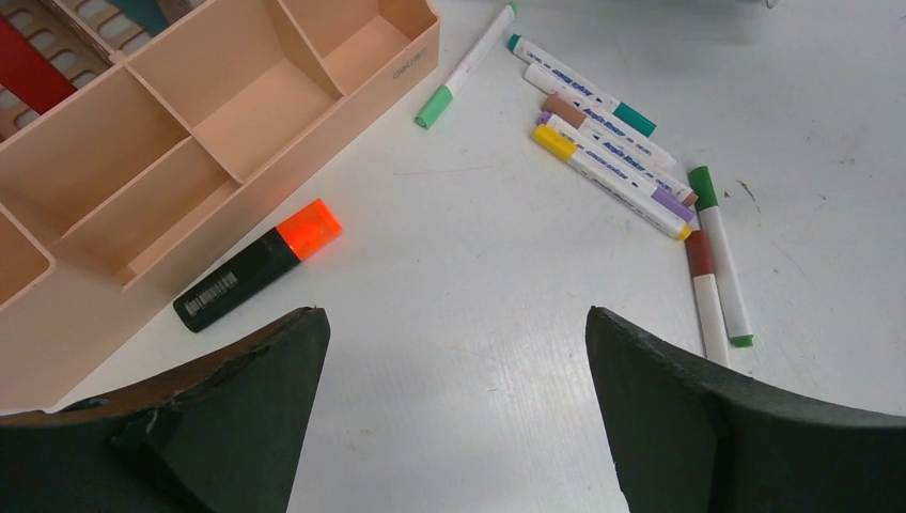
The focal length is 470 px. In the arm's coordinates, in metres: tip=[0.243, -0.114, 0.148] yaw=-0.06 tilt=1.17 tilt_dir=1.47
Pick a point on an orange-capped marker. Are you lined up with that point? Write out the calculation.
Orange-capped marker: at (303, 234)
Spot straight below the gripper: (436, 355)
Gap right in the picture ≈ -0.081 m
Gap up in the picture ≈ 0.069 m
Picture right, in the arm's axes = (cos(yaw), sin(yaw)) = (cos(-0.06), sin(-0.06)) = (0.998, -0.060)
Picture up, in the arm's axes = (-sin(yaw), cos(yaw)) = (0.060, 0.998)
Move = gap right × picture right + gap up × picture up = -0.081 × (0.998, -0.060) + 0.069 × (0.060, 0.998) = (-0.077, 0.074) m
Goal = tip + move = (0.243, -0.114) + (-0.077, 0.074) = (0.166, -0.040) m
Distance to move = √((-0.077)² + 0.074²) = 0.107 m
Lined up (within 0.02 m)? 0.107 ≥ 0.02, so no
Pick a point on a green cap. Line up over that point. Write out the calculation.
Green cap: at (432, 109)
Spot straight below the gripper: (436, 355)
Gap right in the picture ≈ -0.006 m
Gap up in the picture ≈ 0.163 m
Picture right, in the arm's axes = (cos(yaw), sin(yaw)) = (cos(-0.06), sin(-0.06)) = (0.998, -0.060)
Picture up, in the arm's axes = (-sin(yaw), cos(yaw)) = (0.060, 0.998)
Move = gap right × picture right + gap up × picture up = -0.006 × (0.998, -0.060) + 0.163 × (0.060, 0.998) = (0.004, 0.163) m
Goal = tip + move = (0.243, -0.114) + (0.004, 0.163) = (0.247, 0.049) m
Distance to move = √(0.004² + 0.163²) = 0.163 m
Already lined up (within 0.02 m)? 0.163 ≥ 0.02, so no
